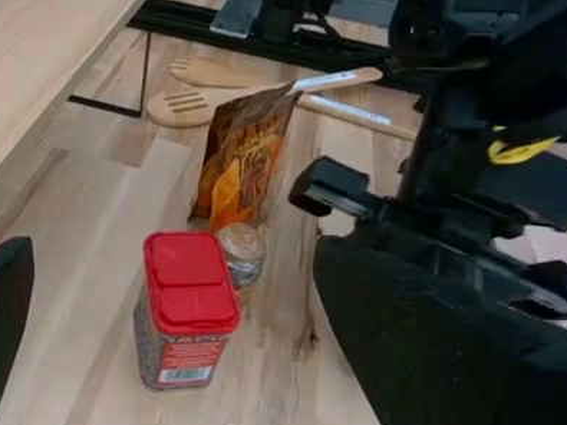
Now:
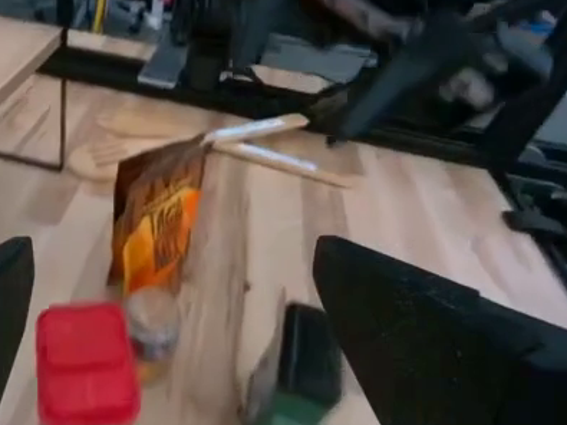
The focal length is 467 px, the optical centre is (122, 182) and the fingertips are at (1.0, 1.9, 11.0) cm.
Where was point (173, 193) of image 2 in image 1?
[261, 138]
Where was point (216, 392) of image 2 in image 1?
[290, 321]
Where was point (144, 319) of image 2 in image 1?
[233, 250]
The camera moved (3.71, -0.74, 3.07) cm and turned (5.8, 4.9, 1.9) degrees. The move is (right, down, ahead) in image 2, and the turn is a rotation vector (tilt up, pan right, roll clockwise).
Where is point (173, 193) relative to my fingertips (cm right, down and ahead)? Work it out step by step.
Same point in image 1: (261, 138)
Lens distortion: small
With the camera's turn undone = (261, 138) rotated by (-5.8, -4.9, -1.9) degrees = (217, 182)
Parallax in x = 217 − 173 = 44 px
Pixels from centre = 217 − 122 = 95 px
Depth = (focal length × move right − pixels from centre × move ahead) / parallax = (467 × 3.71 − 95 × 3.07) / 44 = (1732.57 − 291.65) / 44 = 1440.92 / 44 = 32.7 cm
Right of the camera = (x − centre x) × depth / focal length = (173 − 122) × 32.7 / 467 = 3.6 cm
Down from the camera = (y − centre y) × depth / focal length = (193 − 182) × 32.7 / 467 = 0.8 cm
Offset = (right, down, depth) − fingertips = (3.6, 0.8, 32.7) − (1.0, 1.9, 11.0) = (2.6, -1.1, 21.7) cm
Between the fingers? no
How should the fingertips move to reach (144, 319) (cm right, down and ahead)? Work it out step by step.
Same point in image 1: (233, 250)
Lens distortion: small
With the camera's turn undone = (233, 250) rotated by (-5.8, -4.9, -1.9) degrees = (196, 295)
Parallax in x = 196 − 144 = 52 px
Pixels from centre = 196 − 122 = 74 px
Depth = (focal length × move right − pixels from centre × move ahead) / parallax = (467 × 3.71 − 74 × 3.07) / 52 = (1732.57 − 227.18) / 52 = 1505.39 / 52 = 28.9 cm
Right of the camera = (x − centre x) × depth / focal length = (144 − 122) × 28.9 / 467 = 1.4 cm
Down from the camera = (y − centre y) × depth / focal length = (319 − 182) × 28.9 / 467 = 8.5 cm
Offset = (right, down, depth) − fingertips = (1.4, 8.5, 28.9) − (1.0, 1.9, 11.0) = (0.4, 6.6, 17.9) cm
Between the fingers? no
